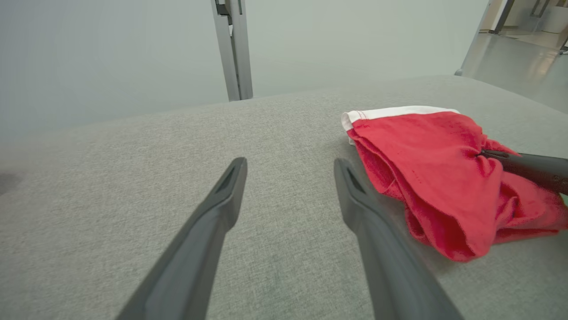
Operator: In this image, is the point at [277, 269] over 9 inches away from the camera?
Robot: no
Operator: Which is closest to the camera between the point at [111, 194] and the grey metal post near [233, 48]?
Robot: That's the point at [111, 194].
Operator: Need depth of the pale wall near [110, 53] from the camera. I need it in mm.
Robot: I'd estimate 489 millimeters.
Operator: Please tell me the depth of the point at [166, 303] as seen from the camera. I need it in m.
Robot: Estimated at 0.050 meters.
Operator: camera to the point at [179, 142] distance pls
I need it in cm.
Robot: I'd say 25.8 centimeters.
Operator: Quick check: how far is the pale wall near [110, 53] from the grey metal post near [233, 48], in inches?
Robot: I get 11.4 inches.
